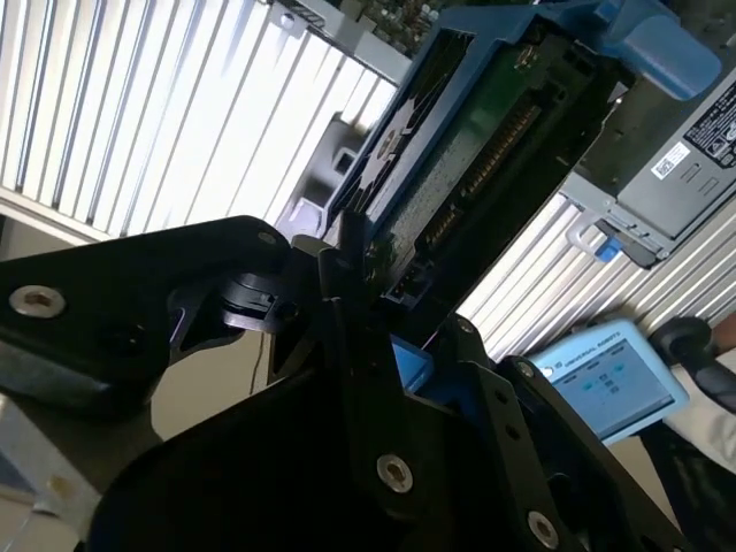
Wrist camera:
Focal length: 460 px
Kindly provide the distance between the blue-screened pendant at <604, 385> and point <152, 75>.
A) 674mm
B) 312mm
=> A)
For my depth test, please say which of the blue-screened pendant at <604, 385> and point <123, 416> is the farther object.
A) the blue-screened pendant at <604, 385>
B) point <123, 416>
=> A)
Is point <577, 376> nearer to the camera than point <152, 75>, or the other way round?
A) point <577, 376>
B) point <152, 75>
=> B)
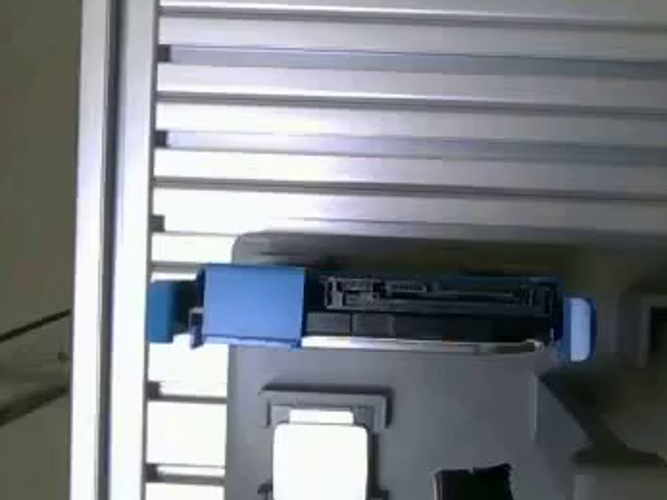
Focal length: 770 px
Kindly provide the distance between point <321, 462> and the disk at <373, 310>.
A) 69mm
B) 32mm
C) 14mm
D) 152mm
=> D)
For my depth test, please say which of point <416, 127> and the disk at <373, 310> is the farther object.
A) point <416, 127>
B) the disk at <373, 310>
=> A)
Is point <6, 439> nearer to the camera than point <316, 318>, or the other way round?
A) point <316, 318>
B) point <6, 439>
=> A)
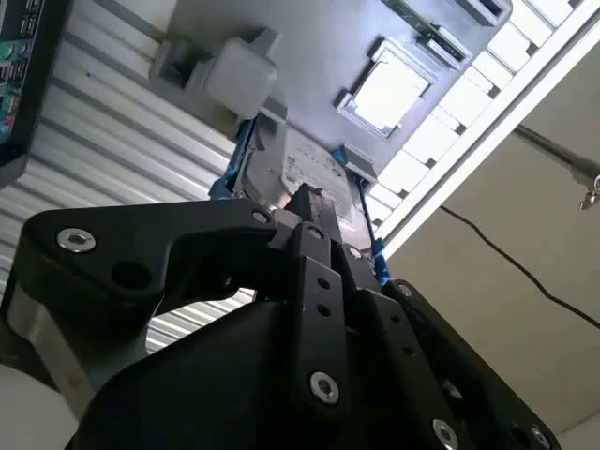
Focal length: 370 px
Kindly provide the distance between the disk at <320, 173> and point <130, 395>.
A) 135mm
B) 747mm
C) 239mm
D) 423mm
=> C)
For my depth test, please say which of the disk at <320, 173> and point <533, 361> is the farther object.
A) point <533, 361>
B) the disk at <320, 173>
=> A)
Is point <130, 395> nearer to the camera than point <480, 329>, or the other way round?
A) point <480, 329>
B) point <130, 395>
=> B)
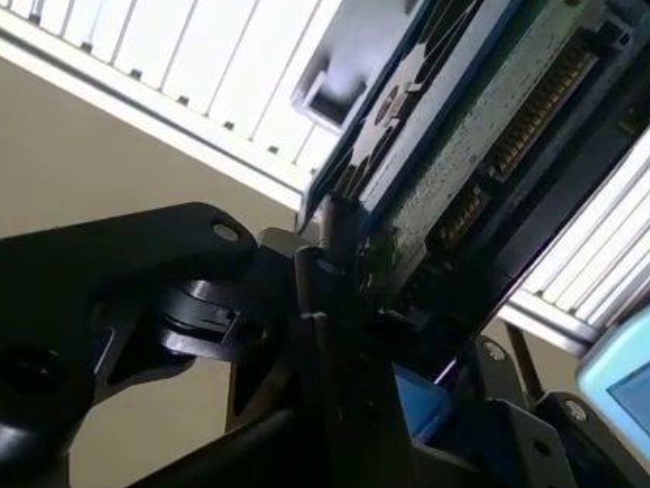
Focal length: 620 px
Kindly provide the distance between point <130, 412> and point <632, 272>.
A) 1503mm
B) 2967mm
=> A)
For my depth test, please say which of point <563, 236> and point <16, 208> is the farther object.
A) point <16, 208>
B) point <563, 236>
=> A)
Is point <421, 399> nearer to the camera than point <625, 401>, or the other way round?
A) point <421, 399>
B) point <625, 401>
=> A)
